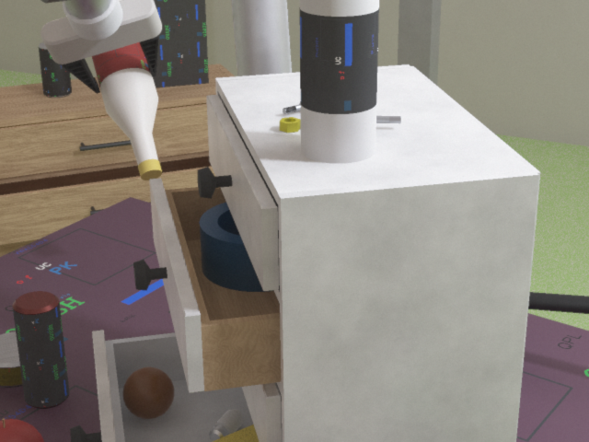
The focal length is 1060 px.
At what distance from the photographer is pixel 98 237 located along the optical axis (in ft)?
5.603

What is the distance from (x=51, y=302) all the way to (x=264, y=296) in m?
0.360

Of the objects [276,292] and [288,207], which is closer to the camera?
[288,207]

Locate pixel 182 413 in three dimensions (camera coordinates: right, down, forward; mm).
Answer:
(-114, 197, 1083)

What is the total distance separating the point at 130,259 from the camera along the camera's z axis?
1632mm

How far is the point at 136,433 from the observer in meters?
1.053

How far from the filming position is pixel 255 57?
111.1 cm

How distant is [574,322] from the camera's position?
284.3cm

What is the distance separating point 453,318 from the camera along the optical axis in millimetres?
832

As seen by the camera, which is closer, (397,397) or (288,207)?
(288,207)

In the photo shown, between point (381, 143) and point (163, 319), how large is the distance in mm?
671

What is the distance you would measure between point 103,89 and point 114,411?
0.625 m

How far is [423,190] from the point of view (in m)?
0.782

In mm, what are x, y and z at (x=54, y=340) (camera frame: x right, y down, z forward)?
(-278, 138, 1230)

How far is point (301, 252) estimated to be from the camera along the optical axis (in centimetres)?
78.0

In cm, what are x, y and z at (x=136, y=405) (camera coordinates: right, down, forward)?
(-15.6, 18.2, 104.9)

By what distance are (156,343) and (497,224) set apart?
1.471 ft

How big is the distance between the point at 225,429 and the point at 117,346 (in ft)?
0.520

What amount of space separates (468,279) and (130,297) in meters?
0.790

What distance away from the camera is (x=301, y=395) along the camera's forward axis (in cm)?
83.0
